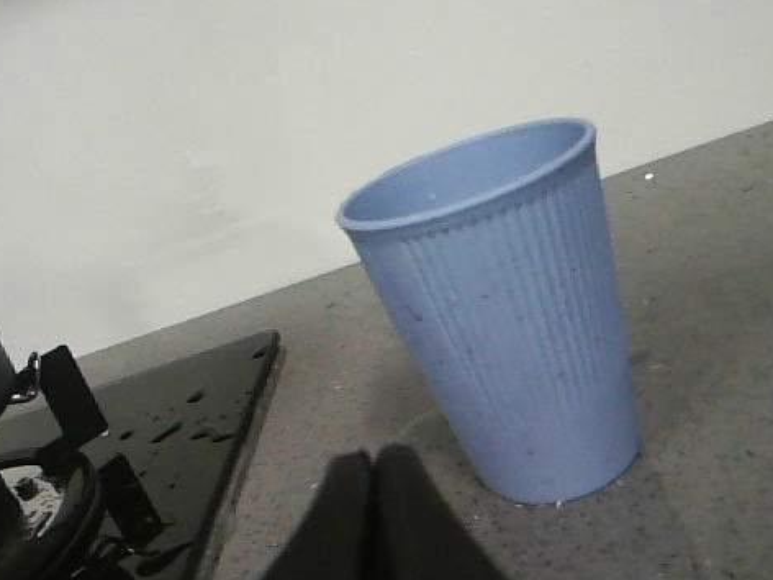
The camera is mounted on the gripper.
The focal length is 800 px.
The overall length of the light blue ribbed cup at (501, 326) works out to 125 mm.
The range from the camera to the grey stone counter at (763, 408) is 261 mm.
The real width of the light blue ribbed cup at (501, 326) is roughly 66 mm.
